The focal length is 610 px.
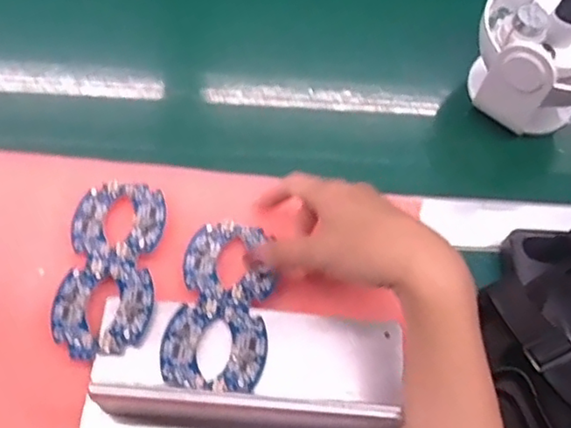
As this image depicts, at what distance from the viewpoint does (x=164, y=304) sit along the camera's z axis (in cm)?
41.7

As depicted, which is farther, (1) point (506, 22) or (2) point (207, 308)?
(1) point (506, 22)

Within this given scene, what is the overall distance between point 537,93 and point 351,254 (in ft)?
0.74

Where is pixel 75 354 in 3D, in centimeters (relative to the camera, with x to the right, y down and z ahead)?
(-13.5, 9.0, 39.3)

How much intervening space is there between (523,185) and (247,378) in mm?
1035

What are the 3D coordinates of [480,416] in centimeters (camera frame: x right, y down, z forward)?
(10.2, 10.6, 32.3)

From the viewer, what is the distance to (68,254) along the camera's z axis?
16.92 inches

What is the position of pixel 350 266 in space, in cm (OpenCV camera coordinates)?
(3.8, 3.1, 35.8)

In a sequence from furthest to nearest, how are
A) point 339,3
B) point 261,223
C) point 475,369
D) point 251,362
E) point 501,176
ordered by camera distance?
point 501,176 → point 339,3 → point 261,223 → point 251,362 → point 475,369

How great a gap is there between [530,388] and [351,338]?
4.54 inches

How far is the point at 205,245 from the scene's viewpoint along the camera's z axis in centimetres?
43.5

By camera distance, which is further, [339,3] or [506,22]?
[339,3]

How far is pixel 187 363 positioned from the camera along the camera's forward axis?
38.7 cm

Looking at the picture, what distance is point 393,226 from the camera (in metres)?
0.35

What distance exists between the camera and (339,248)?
36.2 centimetres

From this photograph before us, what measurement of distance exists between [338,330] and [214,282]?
0.299 feet

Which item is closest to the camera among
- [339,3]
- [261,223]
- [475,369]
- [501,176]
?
[475,369]

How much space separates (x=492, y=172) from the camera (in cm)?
129.5

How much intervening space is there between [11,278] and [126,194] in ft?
0.32

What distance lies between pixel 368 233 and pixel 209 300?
0.406 ft

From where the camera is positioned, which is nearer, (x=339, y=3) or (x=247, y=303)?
(x=247, y=303)

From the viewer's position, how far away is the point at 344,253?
360 millimetres

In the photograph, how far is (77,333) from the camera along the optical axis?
0.40 metres
